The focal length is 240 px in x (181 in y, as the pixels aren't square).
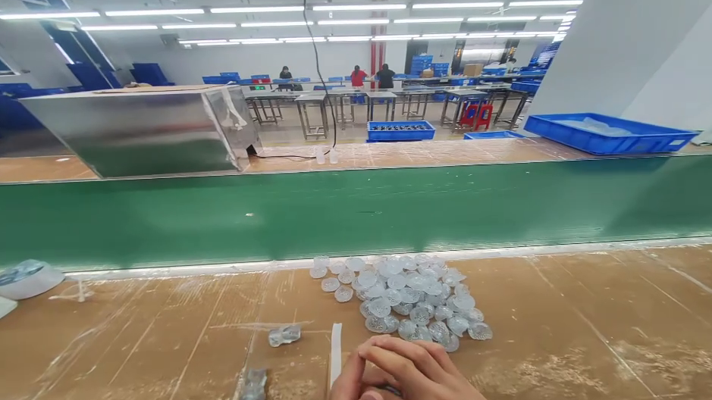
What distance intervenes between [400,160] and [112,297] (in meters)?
1.071

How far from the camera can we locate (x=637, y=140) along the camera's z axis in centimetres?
108.6

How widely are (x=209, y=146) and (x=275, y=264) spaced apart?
2.594ft

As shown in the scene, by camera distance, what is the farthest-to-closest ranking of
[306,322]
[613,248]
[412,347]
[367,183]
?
[367,183], [613,248], [306,322], [412,347]

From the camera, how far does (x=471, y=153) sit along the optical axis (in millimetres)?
1184

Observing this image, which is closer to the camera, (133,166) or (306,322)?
(306,322)

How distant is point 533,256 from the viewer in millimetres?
546

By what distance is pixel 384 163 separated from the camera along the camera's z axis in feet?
3.511

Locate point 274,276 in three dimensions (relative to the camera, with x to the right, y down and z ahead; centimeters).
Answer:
(-18.0, 22.3, 51.9)

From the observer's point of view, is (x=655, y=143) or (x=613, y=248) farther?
(x=655, y=143)

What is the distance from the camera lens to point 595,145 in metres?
1.137

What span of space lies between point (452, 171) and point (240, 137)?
965 mm

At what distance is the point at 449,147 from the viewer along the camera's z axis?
1260 mm

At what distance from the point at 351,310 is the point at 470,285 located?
0.251 m

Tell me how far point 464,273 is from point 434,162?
733 mm

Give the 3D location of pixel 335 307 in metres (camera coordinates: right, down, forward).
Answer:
(-0.039, 0.272, 0.443)

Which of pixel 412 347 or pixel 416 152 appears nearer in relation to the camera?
pixel 412 347

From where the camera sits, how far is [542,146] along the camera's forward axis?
1.277 metres

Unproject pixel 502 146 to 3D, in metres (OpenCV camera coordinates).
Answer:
(0.783, -0.378, 1.273)

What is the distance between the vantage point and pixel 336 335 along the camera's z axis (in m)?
0.395

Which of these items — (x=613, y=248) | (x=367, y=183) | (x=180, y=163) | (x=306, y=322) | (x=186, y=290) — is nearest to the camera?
(x=306, y=322)

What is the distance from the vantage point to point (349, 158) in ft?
3.686

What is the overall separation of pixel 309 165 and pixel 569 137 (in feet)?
4.413
